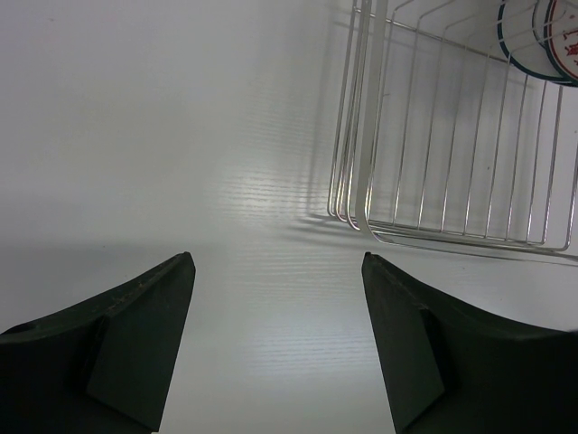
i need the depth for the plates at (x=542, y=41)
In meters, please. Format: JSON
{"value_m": 0.360}
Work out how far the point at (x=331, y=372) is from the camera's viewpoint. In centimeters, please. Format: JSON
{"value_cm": 35.1}
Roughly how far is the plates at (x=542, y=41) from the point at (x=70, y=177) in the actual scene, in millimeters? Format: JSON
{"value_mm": 463}
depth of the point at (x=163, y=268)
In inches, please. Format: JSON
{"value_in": 4.8}
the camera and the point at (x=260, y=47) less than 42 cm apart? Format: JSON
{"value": true}
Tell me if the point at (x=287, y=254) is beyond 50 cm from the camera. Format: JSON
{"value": false}
